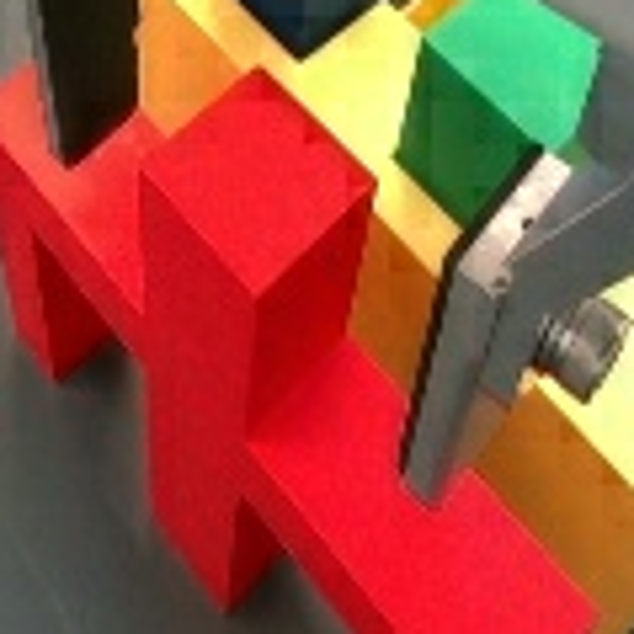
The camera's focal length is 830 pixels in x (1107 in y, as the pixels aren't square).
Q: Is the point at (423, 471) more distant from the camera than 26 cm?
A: No
